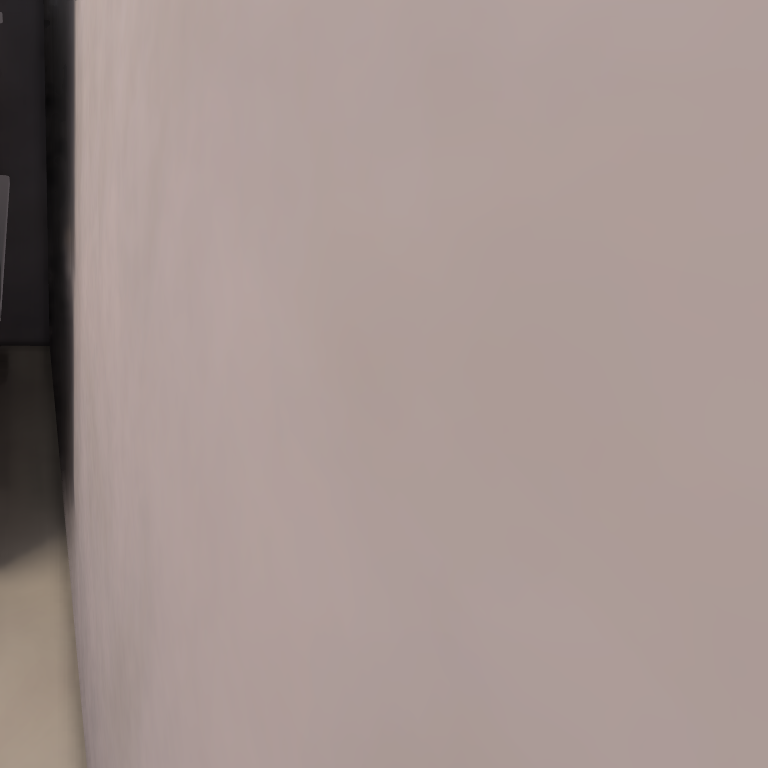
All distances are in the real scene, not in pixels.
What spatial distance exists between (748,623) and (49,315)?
2.557 meters

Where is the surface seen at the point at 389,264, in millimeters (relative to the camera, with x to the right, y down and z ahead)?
(1, -24, 120)

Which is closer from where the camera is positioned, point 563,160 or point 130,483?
point 563,160

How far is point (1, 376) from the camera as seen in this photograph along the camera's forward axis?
207.1 cm

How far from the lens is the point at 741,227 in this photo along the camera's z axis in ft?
0.199

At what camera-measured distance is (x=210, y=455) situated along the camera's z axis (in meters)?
0.247

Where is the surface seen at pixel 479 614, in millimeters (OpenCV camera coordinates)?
(16, 39, 99)

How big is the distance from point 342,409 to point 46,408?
2.131 metres

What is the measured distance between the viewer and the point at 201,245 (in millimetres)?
250

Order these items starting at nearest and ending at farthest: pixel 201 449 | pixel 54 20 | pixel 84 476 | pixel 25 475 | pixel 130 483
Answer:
pixel 201 449, pixel 130 483, pixel 84 476, pixel 54 20, pixel 25 475

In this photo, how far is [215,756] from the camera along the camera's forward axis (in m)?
0.254

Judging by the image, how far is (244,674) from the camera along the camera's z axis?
0.214 m

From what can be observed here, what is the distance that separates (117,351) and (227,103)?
0.345m

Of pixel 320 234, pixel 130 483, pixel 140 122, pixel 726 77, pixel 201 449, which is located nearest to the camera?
pixel 726 77

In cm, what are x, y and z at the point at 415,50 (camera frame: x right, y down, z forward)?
(0.6, -6.2, 11.0)

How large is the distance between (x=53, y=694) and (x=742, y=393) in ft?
4.552

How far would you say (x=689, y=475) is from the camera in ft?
0.218

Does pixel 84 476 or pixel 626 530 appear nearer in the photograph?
pixel 626 530

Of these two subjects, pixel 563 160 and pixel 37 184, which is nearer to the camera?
pixel 563 160

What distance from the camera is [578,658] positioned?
81 mm

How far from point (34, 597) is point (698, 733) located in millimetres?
1541

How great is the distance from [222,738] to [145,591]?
0.192 m

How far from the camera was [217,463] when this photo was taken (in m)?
0.238
